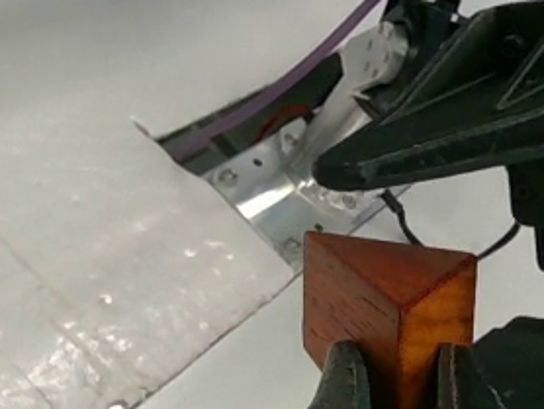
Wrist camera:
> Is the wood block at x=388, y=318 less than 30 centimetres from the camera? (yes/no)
yes
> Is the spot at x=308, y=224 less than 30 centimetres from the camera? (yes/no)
no
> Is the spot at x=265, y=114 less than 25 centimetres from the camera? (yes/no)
no
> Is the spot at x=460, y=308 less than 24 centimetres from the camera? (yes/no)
yes
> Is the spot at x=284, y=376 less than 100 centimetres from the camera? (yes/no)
yes
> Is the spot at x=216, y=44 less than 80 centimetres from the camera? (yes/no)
yes
